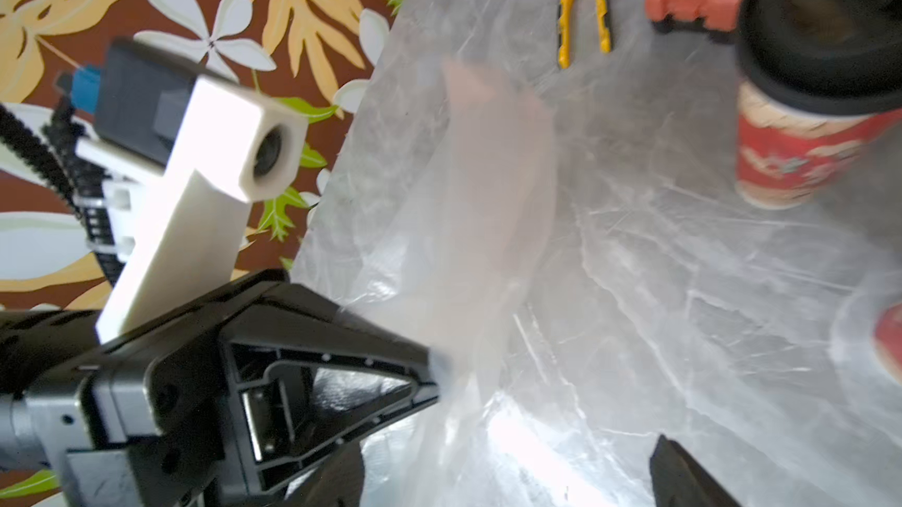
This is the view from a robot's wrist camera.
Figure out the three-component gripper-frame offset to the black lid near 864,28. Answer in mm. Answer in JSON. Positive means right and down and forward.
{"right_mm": 134, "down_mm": -103, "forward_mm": 91}
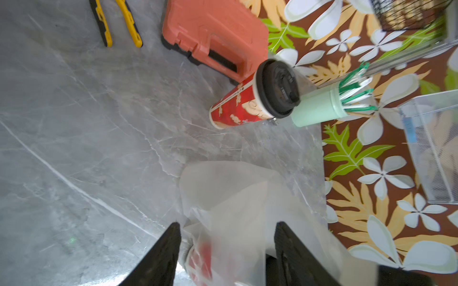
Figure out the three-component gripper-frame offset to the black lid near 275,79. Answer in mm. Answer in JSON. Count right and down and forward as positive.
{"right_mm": 69, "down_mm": -59, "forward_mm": 182}
